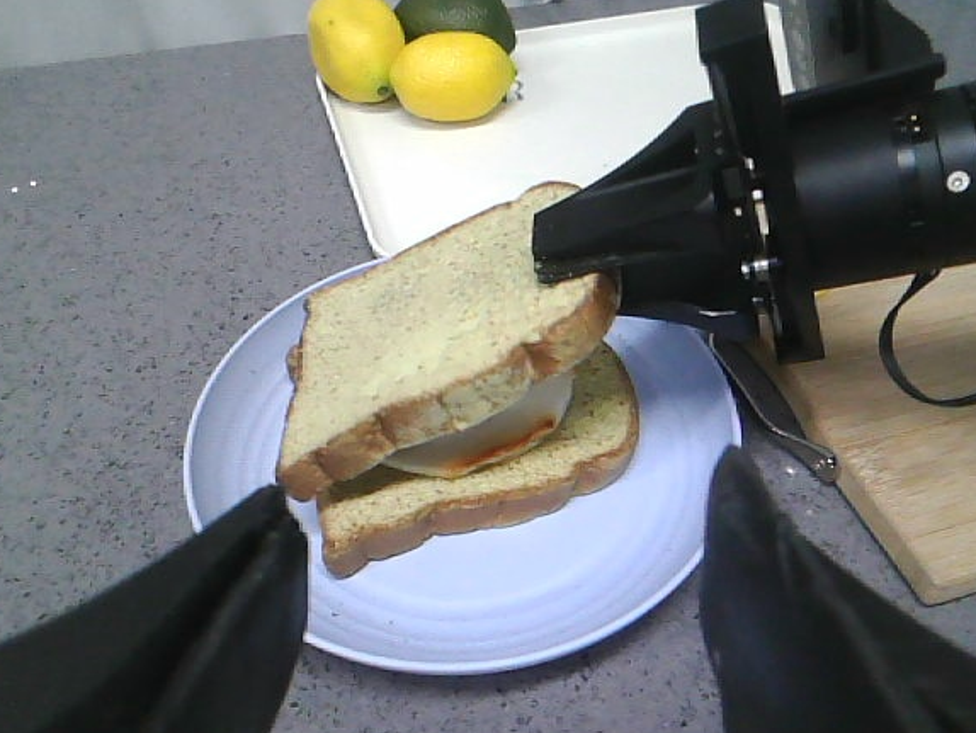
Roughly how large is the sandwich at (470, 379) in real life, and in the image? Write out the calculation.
Actual span ≈ 13.0 cm
Opposite edges: (280, 461), (612, 319)
Apparent span = √((612 - 280)² + (461 - 319)²) = 361 px
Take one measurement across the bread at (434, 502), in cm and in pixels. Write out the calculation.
Actual span ≈ 14.1 cm
Opposite edges: (325, 560), (634, 398)
Apparent span = √((634 - 325)² + (560 - 398)²) = 349 px
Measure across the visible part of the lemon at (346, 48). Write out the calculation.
Actual span ≈ 6.5 cm
Opposite edges: (310, 48), (402, 48)
Apparent span = 402 - 310 = 92 px
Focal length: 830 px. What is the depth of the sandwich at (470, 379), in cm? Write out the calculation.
Distance from the camera = focal length · actual span / apparent span = 830 · 13.0 / 361 = 29.9 cm
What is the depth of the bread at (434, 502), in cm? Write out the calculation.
Distance from the camera = focal length · actual span / apparent span = 830 · 14.1 / 349 = 33.5 cm
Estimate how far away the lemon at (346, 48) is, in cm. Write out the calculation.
Distance from the camera = focal length · actual span / apparent span = 830 · 6.5 / 92 = 58.6 cm
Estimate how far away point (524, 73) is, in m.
0.619
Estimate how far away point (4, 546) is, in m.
0.335
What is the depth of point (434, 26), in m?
0.558
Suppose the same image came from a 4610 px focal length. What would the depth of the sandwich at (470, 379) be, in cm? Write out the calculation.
Distance from the camera = focal length · actual span / apparent span = 4610 · 13.0 / 361 = 166.0 cm
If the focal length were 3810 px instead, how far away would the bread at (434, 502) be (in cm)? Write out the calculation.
Distance from the camera = focal length · actual span / apparent span = 3810 · 14.1 / 349 = 153.9 cm
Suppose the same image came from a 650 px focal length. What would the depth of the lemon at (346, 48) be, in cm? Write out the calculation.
Distance from the camera = focal length · actual span / apparent span = 650 · 6.5 / 92 = 45.9 cm
